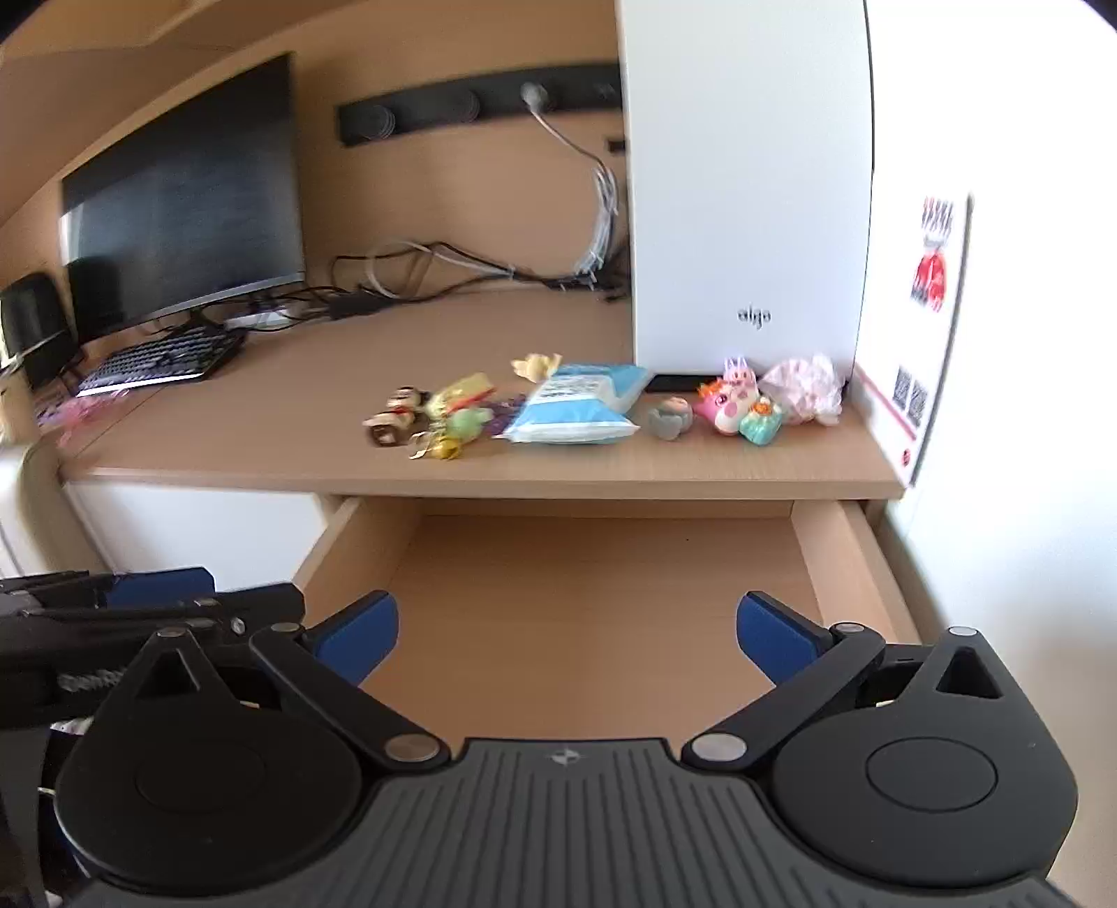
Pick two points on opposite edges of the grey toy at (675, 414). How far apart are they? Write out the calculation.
Physical size ≈ 3.7 cm
Opposite edges: (650, 431), (691, 405)
Size in the image = √((691 − 650)² + (431 − 405)²) = 49 px
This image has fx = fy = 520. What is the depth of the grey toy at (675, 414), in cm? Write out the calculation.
Depth = focal length × physical size / size in the image = 520 × 3.7 / 49 = 39.3 cm
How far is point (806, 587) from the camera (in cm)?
38.4
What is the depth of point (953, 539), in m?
0.27
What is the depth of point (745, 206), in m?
0.34
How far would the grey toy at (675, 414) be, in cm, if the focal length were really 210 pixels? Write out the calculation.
Depth = focal length × physical size / size in the image = 210 × 3.7 / 49 = 15.9 cm
